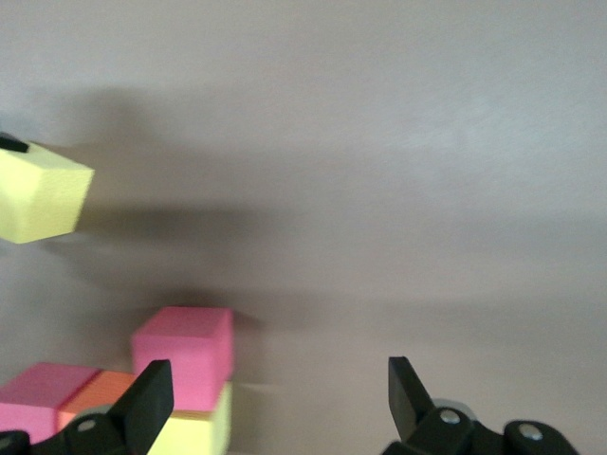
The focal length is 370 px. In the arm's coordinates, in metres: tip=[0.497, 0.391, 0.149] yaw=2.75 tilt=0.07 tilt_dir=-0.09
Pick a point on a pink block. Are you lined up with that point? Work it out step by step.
Pink block: at (193, 336)
Where the gripper would land: (303, 274)
Error right in the picture ≈ -0.078 m
Error up in the picture ≈ -0.033 m
Picture right, in the arm's axes = (cos(yaw), sin(yaw)) = (cos(2.75), sin(2.75)) = (-0.924, 0.382)
Picture up, in the arm's axes = (-sin(yaw), cos(yaw)) = (-0.382, -0.924)
Move = error right × picture right + error up × picture up = -0.078 × (-0.924, 0.382) + (-0.033) × (-0.382, -0.924) = (0.085, 0.001) m
Target = tip + move = (0.497, 0.391) + (0.085, 0.001) = (0.582, 0.392) m
Distance to move = √(0.085² + 0.001²) = 0.085 m
Lined up (within 0.02 m)? 0.085 ≥ 0.02, so no
